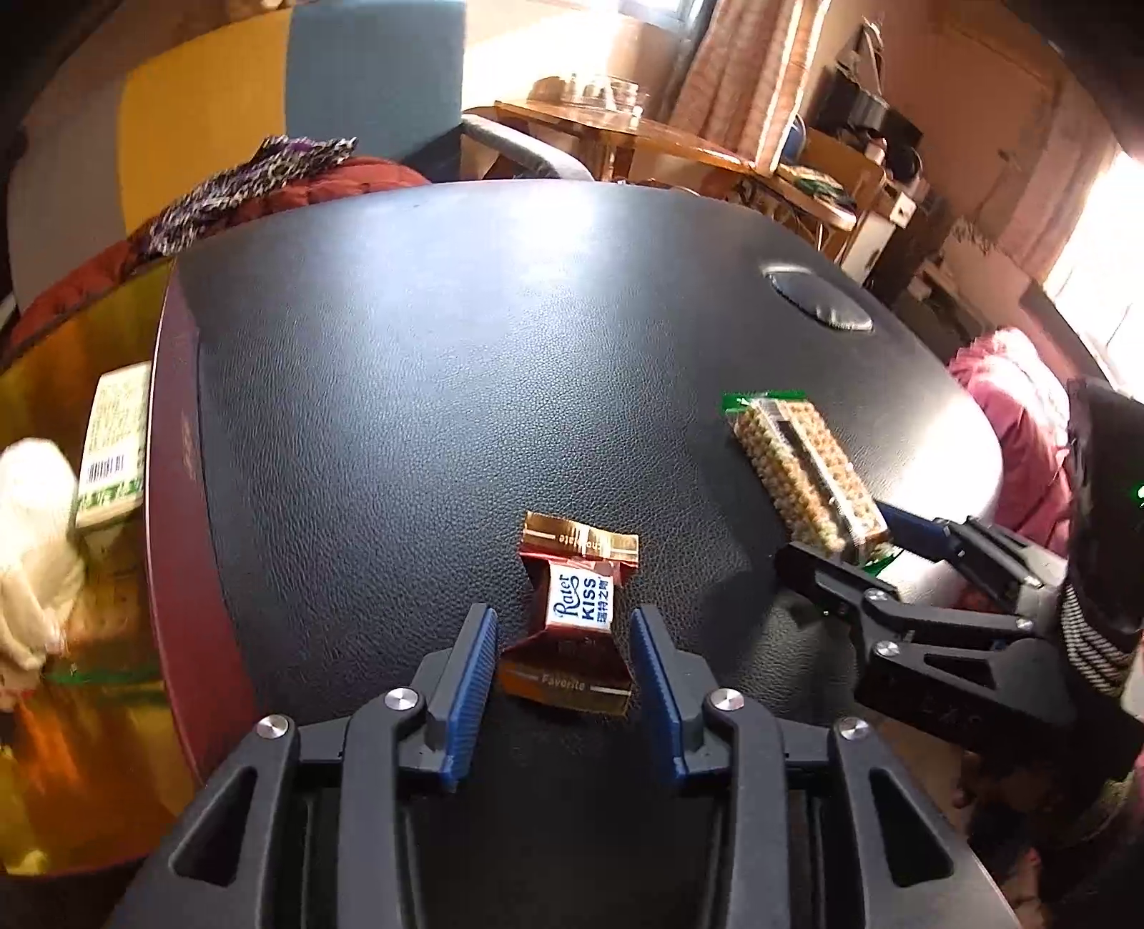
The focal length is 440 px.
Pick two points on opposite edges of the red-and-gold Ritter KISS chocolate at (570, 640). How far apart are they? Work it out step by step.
Real size: about 5.7 cm
Edge pixels: (560, 706), (590, 526)
Apparent size = sqrt((590 - 560)^2 + (706 - 526)^2) = 182 px
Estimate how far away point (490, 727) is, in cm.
12.0
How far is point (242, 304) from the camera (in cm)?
21.1
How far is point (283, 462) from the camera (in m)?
0.156
